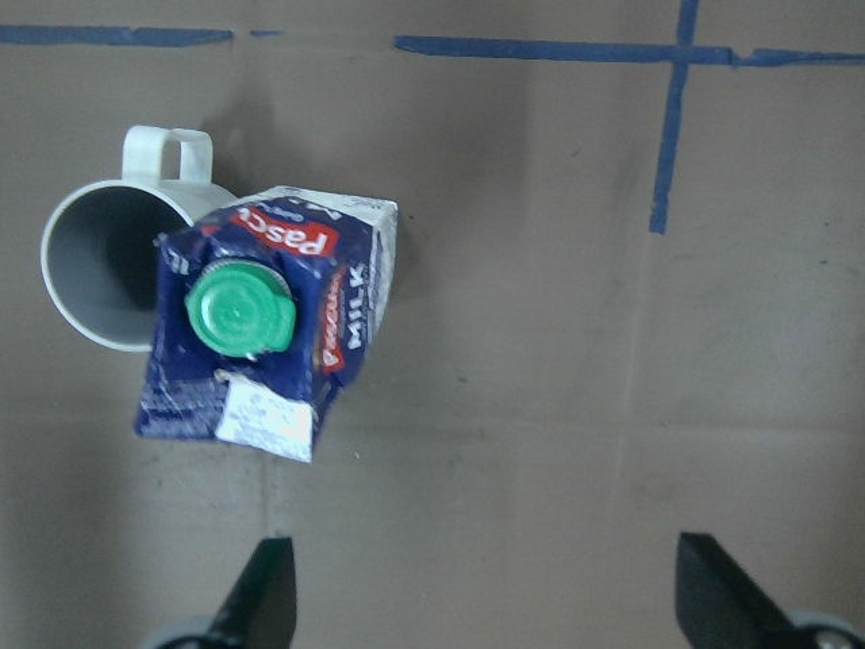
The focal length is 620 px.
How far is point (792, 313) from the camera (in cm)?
40.8
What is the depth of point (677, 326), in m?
0.410
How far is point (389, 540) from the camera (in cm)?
45.4
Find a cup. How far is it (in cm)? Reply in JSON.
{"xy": [102, 265], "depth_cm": 33.4}
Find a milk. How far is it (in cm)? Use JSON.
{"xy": [264, 331], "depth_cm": 21.4}
